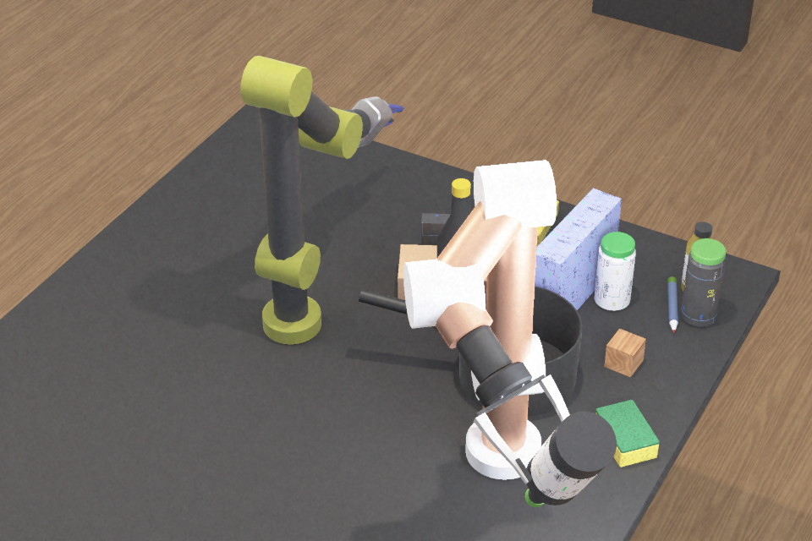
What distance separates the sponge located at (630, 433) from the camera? 7.9 ft
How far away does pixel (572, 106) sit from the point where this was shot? 15.9 ft
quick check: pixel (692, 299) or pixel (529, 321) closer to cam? pixel (529, 321)
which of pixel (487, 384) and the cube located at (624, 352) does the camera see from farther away the cube located at (624, 352)
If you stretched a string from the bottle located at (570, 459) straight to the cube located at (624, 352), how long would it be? 2.3 ft
